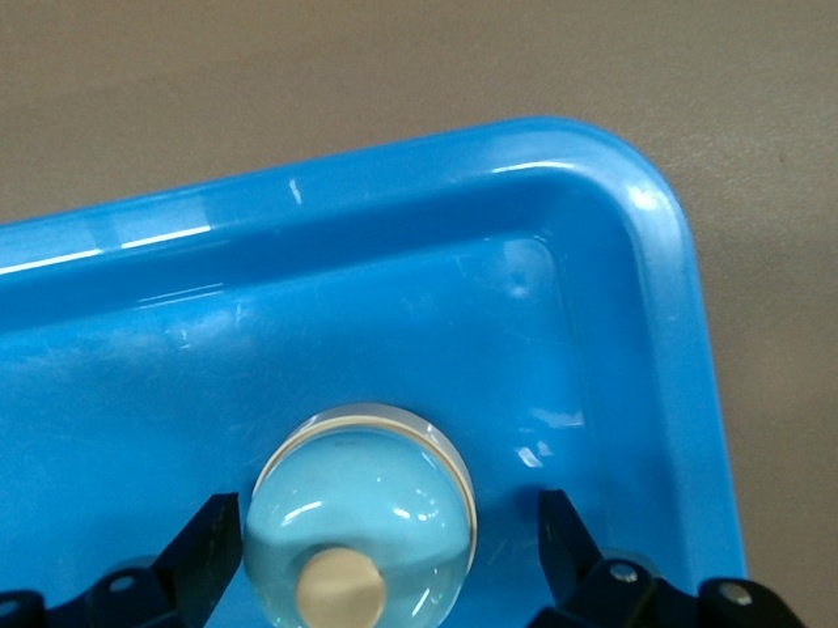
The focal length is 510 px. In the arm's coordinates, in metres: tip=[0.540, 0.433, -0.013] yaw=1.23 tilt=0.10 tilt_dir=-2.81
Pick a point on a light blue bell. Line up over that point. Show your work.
Light blue bell: pixel (363, 523)
Spot straight below the gripper: (388, 500)
Offset right in the picture ≈ 0.000 m
Offset up in the picture ≈ 0.014 m (measured parallel to the ground, though from here the point appears below the landing spot)
Picture right, in the arm's axes = (cos(yaw), sin(yaw)) = (cos(1.23), sin(1.23)) = (0.334, 0.942)
Picture up, in the arm's axes = (-sin(yaw), cos(yaw)) = (-0.942, 0.334)
Move = offset right * picture right + offset up * picture up = 0.000 * (0.334, 0.942) + 0.014 * (-0.942, 0.334) = (-0.013, 0.005) m
Target = tip + move = (0.540, 0.433) + (-0.013, 0.005) = (0.527, 0.438) m
Length of the move = sqrt((-0.013)^2 + 0.005^2) = 0.014 m
Lined up before moving (within 0.02 m)? 0.014 < 0.02, so yes
